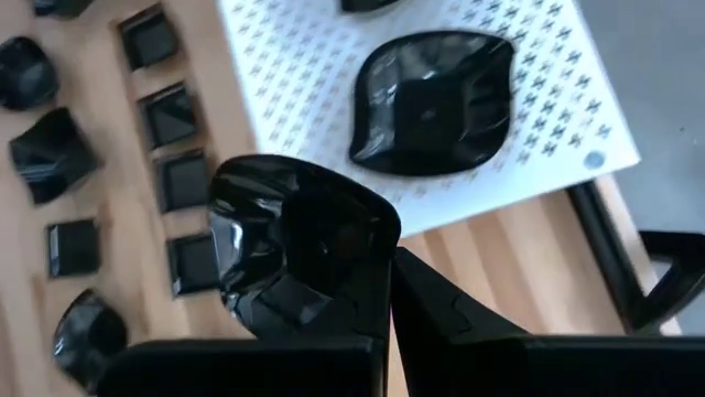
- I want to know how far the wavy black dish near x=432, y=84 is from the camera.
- About 20.7 centimetres from the camera.
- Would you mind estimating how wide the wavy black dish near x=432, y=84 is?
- Something like 9.2 centimetres.
